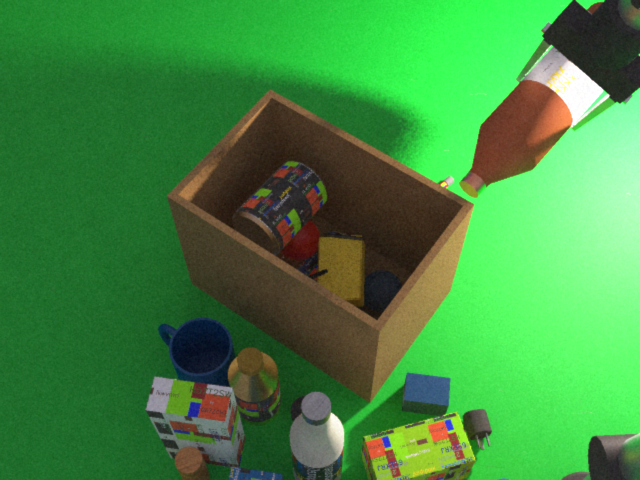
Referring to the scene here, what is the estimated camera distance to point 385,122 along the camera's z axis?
1.34 metres

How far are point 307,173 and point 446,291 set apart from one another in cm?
25.6

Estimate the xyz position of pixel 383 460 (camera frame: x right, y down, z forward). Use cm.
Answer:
(7.4, 25.6, 98.8)

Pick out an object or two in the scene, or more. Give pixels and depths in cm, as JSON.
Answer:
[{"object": "bottle", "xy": [530, 120], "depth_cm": 105.1}, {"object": "block", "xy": [426, 394], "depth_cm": 106.3}]

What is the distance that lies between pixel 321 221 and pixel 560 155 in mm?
384

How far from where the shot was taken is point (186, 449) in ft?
3.26

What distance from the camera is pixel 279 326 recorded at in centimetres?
109.7

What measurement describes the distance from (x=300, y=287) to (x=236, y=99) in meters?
0.50

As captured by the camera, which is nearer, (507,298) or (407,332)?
(407,332)

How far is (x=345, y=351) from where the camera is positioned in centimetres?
101.8

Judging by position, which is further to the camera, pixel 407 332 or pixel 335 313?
pixel 407 332

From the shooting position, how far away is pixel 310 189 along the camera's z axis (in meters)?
1.07

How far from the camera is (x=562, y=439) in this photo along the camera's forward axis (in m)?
1.07

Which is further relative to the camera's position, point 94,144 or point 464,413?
point 94,144

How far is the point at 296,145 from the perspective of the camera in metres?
1.13

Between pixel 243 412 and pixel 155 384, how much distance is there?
0.16 metres

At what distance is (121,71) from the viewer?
4.565 feet

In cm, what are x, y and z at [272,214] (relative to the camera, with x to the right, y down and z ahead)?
(-5.8, -3.1, 103.4)
